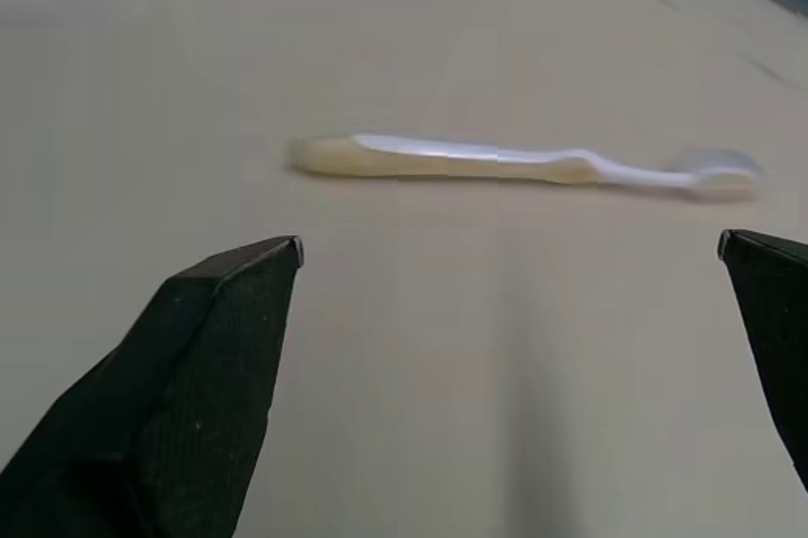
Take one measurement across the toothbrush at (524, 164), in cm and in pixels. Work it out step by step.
True size ≈ 18.7 cm
Edges: (289, 152), (761, 177)
Size in pixels = √((761 - 289)² + (177 - 152)²) = 473 px
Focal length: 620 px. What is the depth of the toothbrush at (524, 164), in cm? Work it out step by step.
Depth = focal length × true size / size in pixels = 620 × 18.7 / 473 = 24.5 cm
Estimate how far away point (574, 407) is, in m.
0.166
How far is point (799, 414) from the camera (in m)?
0.079
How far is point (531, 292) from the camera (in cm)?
19.4
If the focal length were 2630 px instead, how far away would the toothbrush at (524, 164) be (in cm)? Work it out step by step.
Depth = focal length × true size / size in pixels = 2630 × 18.7 / 473 = 104.0 cm
